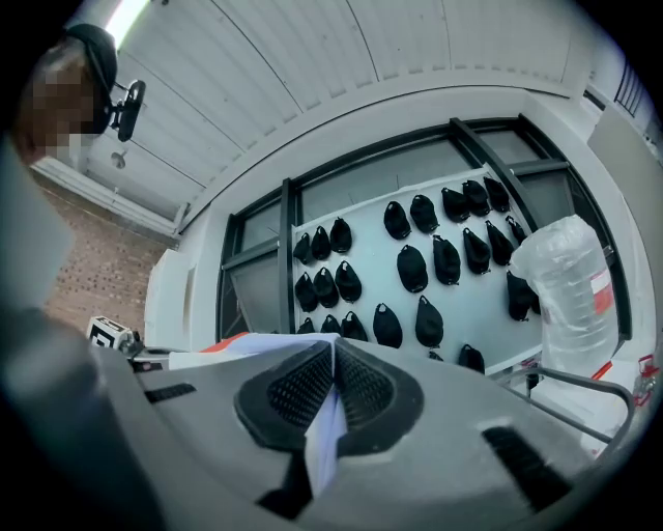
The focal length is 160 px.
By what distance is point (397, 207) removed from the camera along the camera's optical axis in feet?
2.963

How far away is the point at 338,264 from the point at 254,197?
1.309 meters

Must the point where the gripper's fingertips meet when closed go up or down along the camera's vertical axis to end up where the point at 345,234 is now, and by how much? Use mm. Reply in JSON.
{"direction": "up", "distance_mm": 218}

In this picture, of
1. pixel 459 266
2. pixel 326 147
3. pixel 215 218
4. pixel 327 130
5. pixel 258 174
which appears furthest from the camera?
pixel 215 218

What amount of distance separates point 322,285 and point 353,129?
1.252m

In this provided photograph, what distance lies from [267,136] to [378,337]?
6.212 ft

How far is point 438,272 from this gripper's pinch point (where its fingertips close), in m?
0.859

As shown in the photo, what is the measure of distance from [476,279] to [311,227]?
45.95 inches

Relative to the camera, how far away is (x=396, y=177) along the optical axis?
1.135 meters

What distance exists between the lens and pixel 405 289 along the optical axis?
0.827 m

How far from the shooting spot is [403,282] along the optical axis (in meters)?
0.815

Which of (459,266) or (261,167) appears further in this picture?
(261,167)

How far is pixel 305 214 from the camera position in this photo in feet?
4.701

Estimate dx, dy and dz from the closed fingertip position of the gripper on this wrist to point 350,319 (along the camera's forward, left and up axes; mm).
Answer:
(749, -113, -293)

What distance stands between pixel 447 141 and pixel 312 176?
4.360 ft

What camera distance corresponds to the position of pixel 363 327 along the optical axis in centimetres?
82.2

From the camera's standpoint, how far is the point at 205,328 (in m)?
1.161

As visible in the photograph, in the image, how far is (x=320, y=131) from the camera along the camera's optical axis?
3.453ft

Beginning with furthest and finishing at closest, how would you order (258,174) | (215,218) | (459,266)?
(215,218), (258,174), (459,266)

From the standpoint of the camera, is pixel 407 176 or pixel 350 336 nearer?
pixel 350 336

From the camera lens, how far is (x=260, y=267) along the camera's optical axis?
143.5 cm

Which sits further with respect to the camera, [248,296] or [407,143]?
[248,296]

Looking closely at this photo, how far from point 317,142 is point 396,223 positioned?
3.147ft

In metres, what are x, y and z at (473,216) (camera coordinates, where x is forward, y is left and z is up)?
(0.739, -0.868, 0.266)

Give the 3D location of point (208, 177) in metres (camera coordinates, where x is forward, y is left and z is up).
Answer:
(1.478, 1.508, 1.001)

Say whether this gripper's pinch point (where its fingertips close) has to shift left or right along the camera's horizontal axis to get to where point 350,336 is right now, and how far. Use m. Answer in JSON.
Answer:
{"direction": "right", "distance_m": 0.109}

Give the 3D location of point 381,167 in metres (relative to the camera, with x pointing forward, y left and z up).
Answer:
(1.222, -0.437, 0.813)
